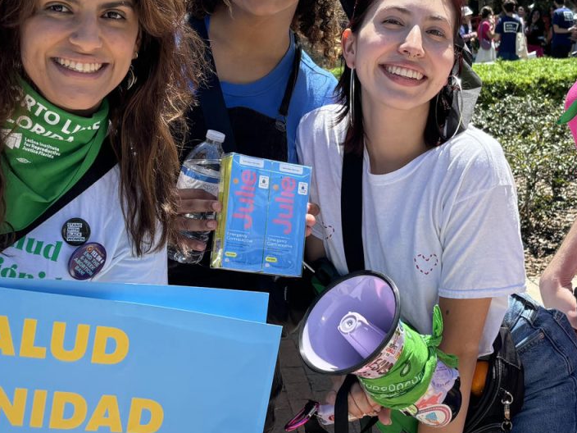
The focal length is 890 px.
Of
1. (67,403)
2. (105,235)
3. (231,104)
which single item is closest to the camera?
(67,403)

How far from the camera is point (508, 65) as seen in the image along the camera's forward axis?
12.3 m

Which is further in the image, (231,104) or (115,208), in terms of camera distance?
(231,104)

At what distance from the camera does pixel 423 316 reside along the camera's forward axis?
87.9 inches

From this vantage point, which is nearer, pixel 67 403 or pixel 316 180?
pixel 67 403

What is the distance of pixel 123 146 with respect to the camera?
217 cm

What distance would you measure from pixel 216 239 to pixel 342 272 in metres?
0.35

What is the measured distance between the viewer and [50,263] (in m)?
2.04

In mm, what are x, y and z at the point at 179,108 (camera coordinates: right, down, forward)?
(-285, -283, 2320)

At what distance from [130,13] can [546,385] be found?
1.41 metres

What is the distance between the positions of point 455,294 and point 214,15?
4.31ft

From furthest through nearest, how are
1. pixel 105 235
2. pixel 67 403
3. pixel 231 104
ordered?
pixel 231 104 > pixel 105 235 > pixel 67 403

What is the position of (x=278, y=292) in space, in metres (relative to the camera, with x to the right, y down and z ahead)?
(-0.03, 0.21, 2.42)

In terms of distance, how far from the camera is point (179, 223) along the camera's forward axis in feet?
7.40

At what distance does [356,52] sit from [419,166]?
0.35 metres

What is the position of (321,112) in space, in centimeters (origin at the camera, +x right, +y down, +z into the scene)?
(9, -29, 246)

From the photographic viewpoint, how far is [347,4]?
239 centimetres

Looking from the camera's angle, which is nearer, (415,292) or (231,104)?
(415,292)

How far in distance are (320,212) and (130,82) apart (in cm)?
60

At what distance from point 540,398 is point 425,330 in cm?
36

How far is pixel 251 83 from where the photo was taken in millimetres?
2734

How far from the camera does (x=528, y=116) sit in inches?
312

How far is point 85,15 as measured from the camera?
204 centimetres
